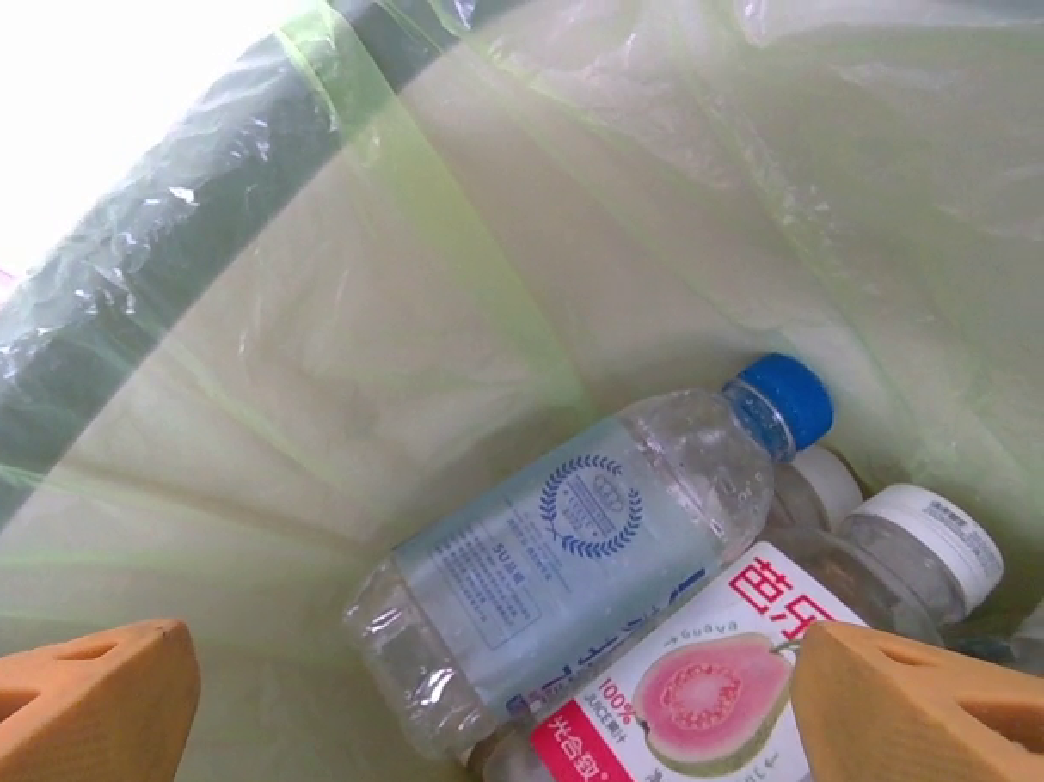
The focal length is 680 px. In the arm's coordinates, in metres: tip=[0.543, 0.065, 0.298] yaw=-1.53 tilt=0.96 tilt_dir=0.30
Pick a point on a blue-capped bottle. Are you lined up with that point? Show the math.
Blue-capped bottle: at (484, 614)
Going straight down, the gripper lands at: (636, 690)
Error right in the picture ≈ -0.035 m
Error up in the picture ≈ 0.018 m
Picture right, in the arm's axes = (cos(yaw), sin(yaw)) = (cos(-1.53), sin(-1.53)) = (0.041, -0.999)
Picture up, in the arm's axes = (-sin(yaw), cos(yaw)) = (0.999, 0.041)
Move = error right * picture right + error up * picture up = -0.035 * (0.041, -0.999) + 0.018 * (0.999, 0.041) = (0.017, 0.036) m
Goal = tip + move = (0.543, 0.065) + (0.017, 0.036) = (0.560, 0.101) m
Distance to move = sqrt(0.017^2 + 0.036^2) = 0.040 m
Lined up (within 0.02 m)? 0.040 >= 0.02, so no
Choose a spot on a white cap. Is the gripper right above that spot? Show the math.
White cap: at (953, 537)
Going straight down, the gripper lands at: (636, 690)
Error right in the picture ≈ 0.089 m
Error up in the picture ≈ 0.038 m
Picture right, in the arm's axes = (cos(yaw), sin(yaw)) = (cos(-1.53), sin(-1.53)) = (0.041, -0.999)
Picture up, in the arm's axes = (-sin(yaw), cos(yaw)) = (0.999, 0.041)
Move = error right * picture right + error up * picture up = 0.089 * (0.041, -0.999) + 0.038 * (0.999, 0.041) = (0.042, -0.087) m
Goal = tip + move = (0.543, 0.065) + (0.042, -0.087) = (0.585, -0.022) m
Distance to move = sqrt(0.042^2 + (-0.087)^2) = 0.097 m
Lined up (within 0.02 m)? 0.097 >= 0.02, so no
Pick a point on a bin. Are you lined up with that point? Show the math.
Bin: at (446, 231)
Going straight down, the gripper lands at: (636, 690)
Error right in the picture ≈ -0.020 m
Error up in the picture ≈ 0.097 m
Picture right, in the arm's axes = (cos(yaw), sin(yaw)) = (cos(-1.53), sin(-1.53)) = (0.041, -0.999)
Picture up, in the arm's axes = (-sin(yaw), cos(yaw)) = (0.999, 0.041)
Move = error right * picture right + error up * picture up = -0.020 * (0.041, -0.999) + 0.097 * (0.999, 0.041) = (0.096, 0.024) m
Goal = tip + move = (0.543, 0.065) + (0.096, 0.024) = (0.639, 0.089) m
Distance to move = sqrt(0.096^2 + 0.024^2) = 0.099 m
Lined up (within 0.02 m)? 0.099 >= 0.02, so no
